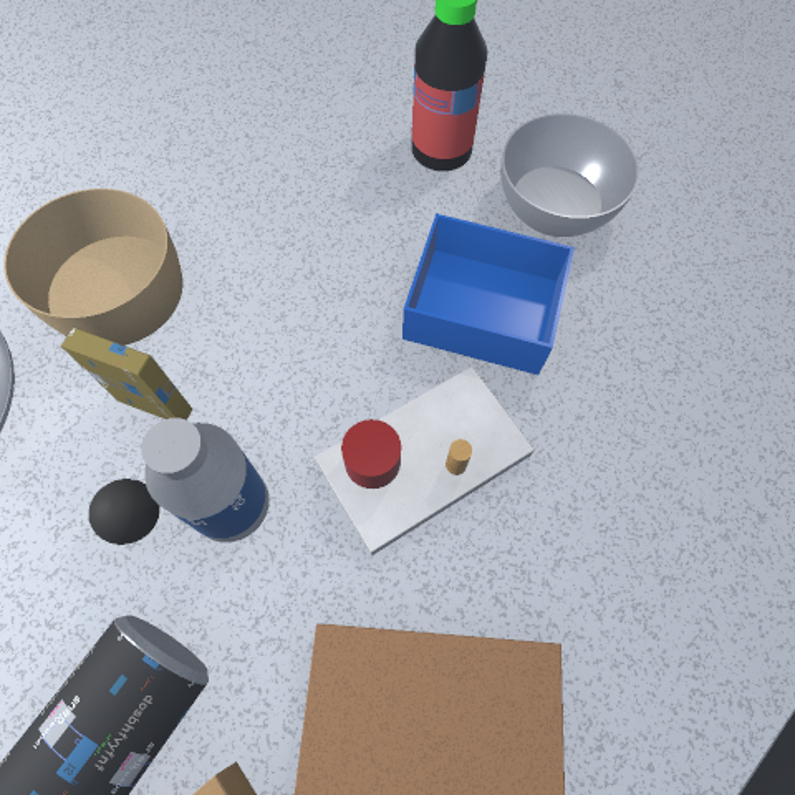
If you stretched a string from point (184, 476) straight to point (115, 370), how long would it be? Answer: About 11 centimeters
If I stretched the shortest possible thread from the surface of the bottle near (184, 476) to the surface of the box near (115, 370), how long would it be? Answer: About 4 centimeters
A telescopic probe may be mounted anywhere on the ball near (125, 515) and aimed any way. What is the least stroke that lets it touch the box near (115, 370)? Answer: About 5 centimeters
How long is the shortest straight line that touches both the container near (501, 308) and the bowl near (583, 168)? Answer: About 2 centimeters
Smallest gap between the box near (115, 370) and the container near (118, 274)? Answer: About 3 centimeters
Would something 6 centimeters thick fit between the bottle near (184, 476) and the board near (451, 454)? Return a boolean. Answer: False
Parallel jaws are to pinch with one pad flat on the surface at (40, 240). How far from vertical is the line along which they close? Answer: About 86 deg
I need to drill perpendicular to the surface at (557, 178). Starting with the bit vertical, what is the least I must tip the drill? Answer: About 0 deg
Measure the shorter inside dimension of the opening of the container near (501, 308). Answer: About 9 centimeters
